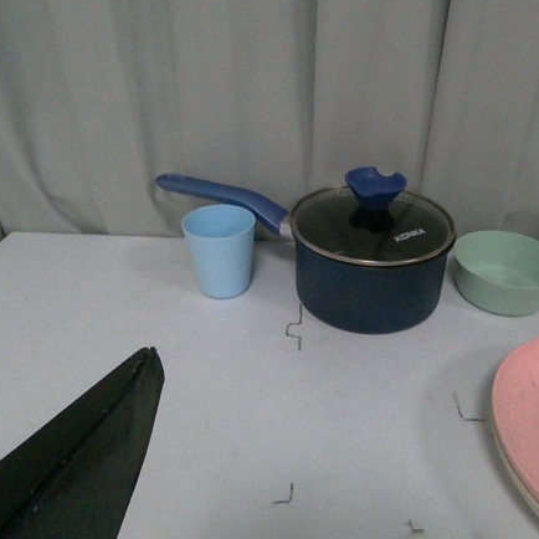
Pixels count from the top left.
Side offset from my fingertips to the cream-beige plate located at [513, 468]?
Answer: 13.6 centimetres to the right
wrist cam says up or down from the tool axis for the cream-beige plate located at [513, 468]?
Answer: down
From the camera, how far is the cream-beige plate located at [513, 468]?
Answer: 34.7 centimetres
